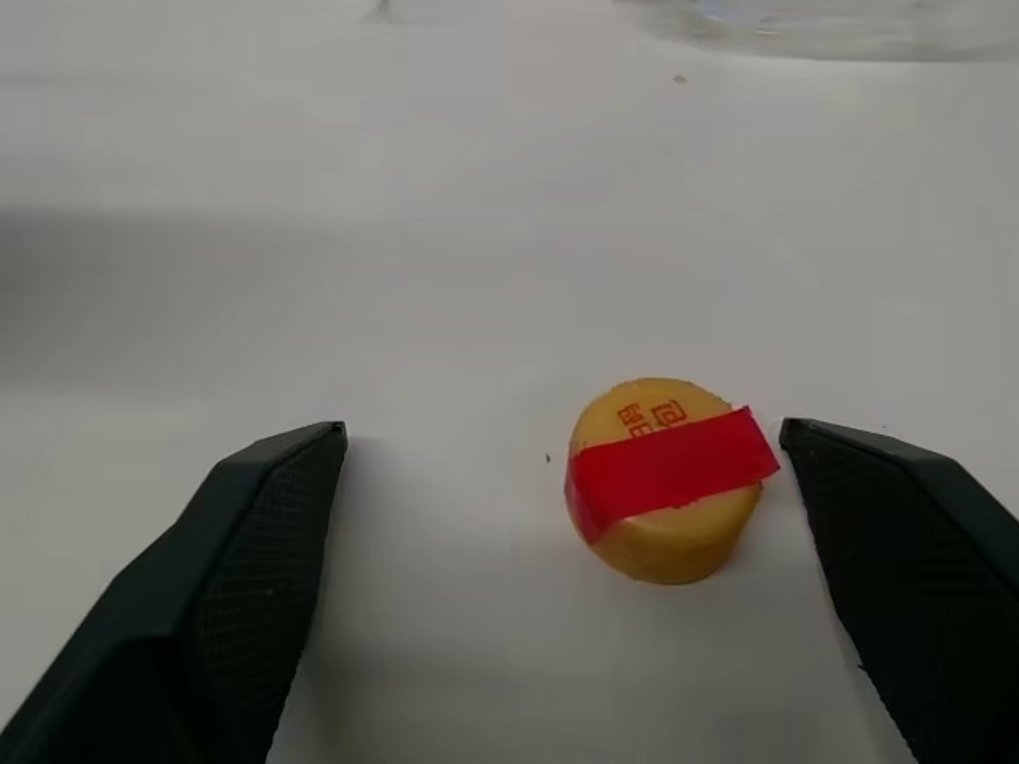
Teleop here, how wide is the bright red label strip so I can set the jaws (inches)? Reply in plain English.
Best guess: 0.4 inches.

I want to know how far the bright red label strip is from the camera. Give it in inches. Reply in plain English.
3.5 inches from the camera.

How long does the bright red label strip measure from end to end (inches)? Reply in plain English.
Around 1.2 inches long.

